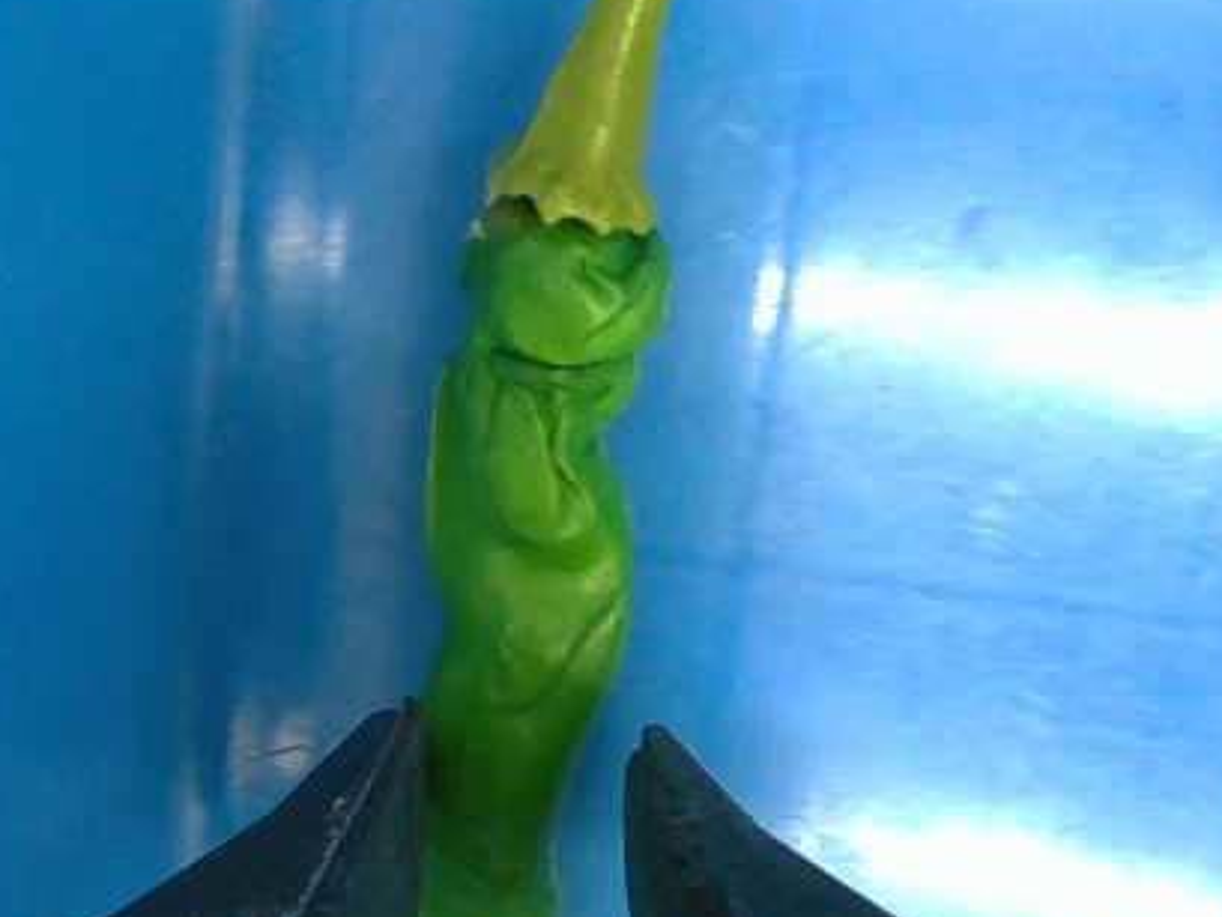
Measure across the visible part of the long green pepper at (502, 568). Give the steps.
Real size ~ 2.1 cm
Endpoints: (432, 558), (630, 586)
Apparent size = sqrt((630 - 432)**2 + (586 - 558)**2) = 200 px
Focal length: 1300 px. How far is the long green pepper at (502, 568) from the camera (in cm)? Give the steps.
Depth = focal length * real size / apparent size = 1300 * 2.1 / 200 = 13.7 cm
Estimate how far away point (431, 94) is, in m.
0.146
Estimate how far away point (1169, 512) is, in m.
0.151
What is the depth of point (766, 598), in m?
0.157
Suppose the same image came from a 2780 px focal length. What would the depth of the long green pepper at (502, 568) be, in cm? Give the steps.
Depth = focal length * real size / apparent size = 2780 * 2.1 / 200 = 29.2 cm
